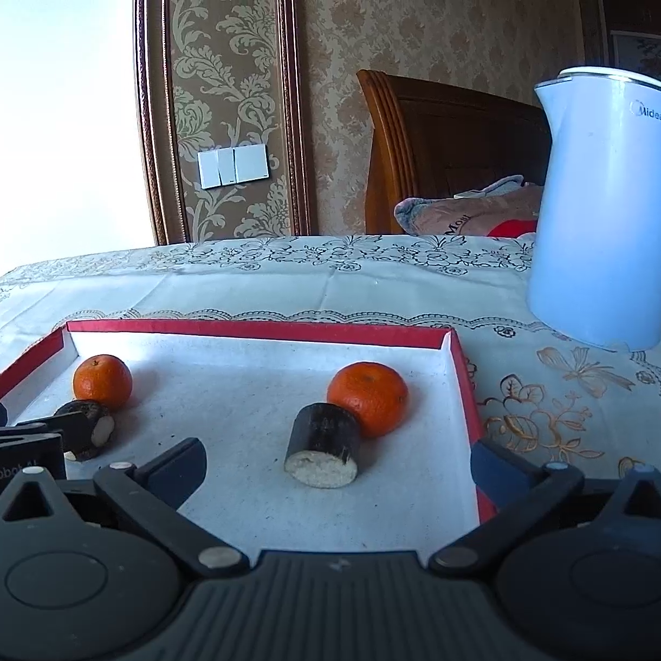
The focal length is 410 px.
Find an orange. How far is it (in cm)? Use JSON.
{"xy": [370, 389], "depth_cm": 20.5}
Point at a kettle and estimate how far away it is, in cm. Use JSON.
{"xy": [610, 253], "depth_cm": 26.2}
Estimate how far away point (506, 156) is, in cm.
140.1
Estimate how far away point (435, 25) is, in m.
1.093
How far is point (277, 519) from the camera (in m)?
0.172
